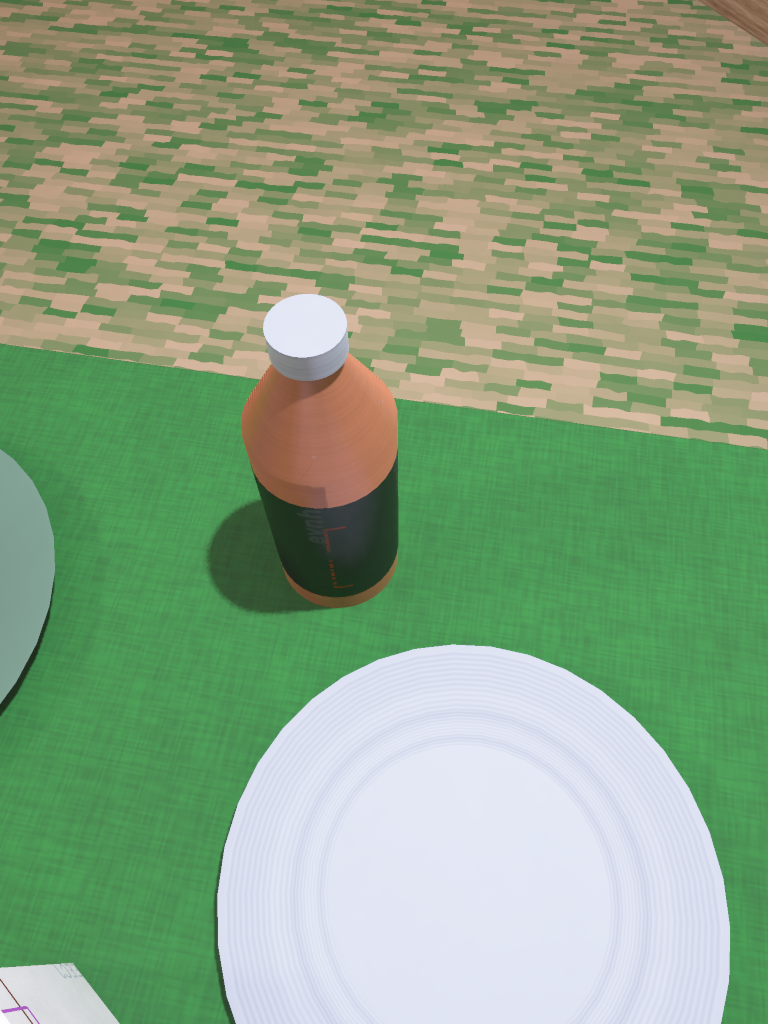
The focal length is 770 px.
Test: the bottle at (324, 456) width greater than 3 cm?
yes

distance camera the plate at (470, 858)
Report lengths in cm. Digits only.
35.9

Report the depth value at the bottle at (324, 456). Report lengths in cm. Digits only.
30.4

